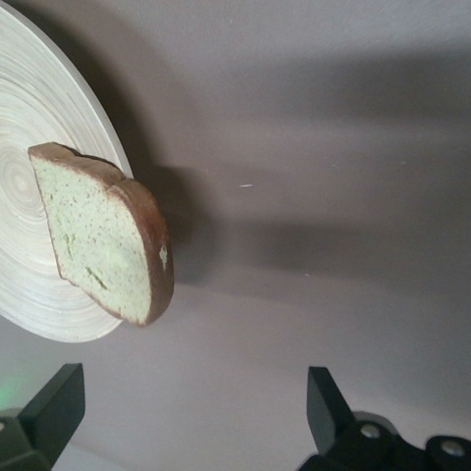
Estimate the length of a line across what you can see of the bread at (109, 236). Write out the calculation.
Real size ≈ 11.6 cm
Opposite edges: (89, 157), (131, 322)
Size in the image = √((131 - 89)² + (322 - 157)²) = 170 px
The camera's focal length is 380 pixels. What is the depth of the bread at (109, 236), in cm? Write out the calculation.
Distance from the camera = focal length · real size / size in the image = 380 · 11.6 / 170 = 25.9 cm
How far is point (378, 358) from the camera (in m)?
0.277
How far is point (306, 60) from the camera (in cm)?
21.0
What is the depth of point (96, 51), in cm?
26.1
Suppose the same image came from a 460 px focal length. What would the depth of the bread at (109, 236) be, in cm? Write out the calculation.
Distance from the camera = focal length · real size / size in the image = 460 · 11.6 / 170 = 31.4 cm
